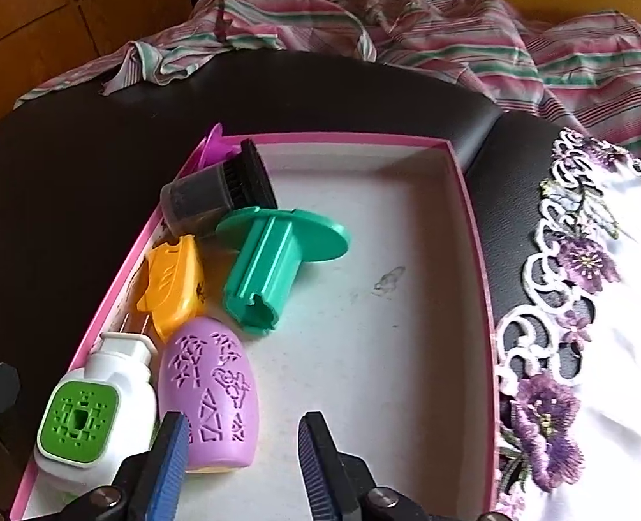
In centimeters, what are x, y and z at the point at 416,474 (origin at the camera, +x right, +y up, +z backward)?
(4.5, -8.8, -14.7)

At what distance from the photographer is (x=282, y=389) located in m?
0.178

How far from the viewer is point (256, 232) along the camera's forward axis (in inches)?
7.91

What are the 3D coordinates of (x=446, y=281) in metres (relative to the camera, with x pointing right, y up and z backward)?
(0.073, -0.010, -0.217)

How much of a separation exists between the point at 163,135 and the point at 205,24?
0.364 meters

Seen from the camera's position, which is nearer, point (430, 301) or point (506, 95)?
point (430, 301)

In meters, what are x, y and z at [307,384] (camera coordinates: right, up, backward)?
(-0.005, -0.058, -0.179)

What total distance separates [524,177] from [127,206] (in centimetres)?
33.5

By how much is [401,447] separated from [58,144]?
0.522 meters

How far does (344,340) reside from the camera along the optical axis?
0.638 ft

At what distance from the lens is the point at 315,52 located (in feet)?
1.911

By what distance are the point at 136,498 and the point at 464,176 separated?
31.2 centimetres

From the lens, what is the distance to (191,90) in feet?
1.527

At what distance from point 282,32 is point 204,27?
154 millimetres

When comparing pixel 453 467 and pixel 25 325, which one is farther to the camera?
pixel 25 325

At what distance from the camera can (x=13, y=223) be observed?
1.020 feet

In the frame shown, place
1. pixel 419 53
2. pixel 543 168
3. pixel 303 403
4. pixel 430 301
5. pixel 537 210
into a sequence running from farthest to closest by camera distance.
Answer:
pixel 419 53 → pixel 543 168 → pixel 537 210 → pixel 430 301 → pixel 303 403

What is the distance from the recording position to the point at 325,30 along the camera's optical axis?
572 millimetres

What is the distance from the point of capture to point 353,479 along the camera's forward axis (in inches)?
3.20

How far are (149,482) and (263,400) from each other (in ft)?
0.342

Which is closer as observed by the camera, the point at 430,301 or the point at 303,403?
the point at 303,403

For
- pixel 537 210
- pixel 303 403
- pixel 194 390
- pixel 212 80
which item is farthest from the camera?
pixel 212 80

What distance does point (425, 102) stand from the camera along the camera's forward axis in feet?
1.302
